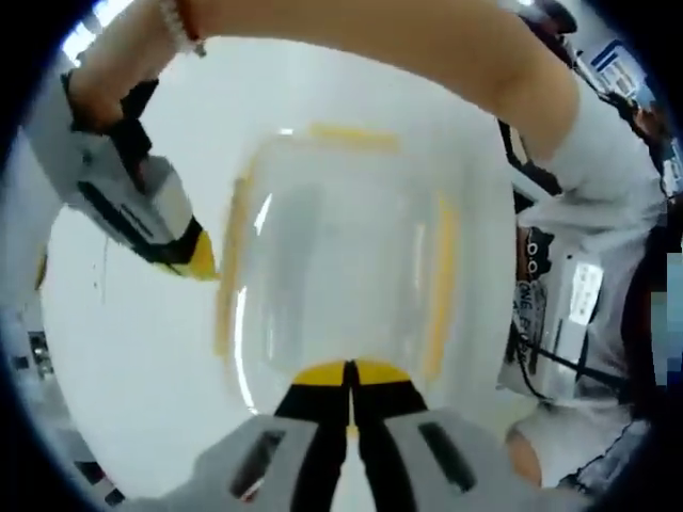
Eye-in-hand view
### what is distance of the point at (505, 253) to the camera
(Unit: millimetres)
219 mm

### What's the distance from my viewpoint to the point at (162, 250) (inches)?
3 in

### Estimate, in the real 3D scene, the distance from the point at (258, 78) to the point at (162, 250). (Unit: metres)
0.29 m

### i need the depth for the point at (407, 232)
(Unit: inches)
8 in

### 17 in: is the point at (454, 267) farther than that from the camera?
no

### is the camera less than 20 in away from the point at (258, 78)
yes

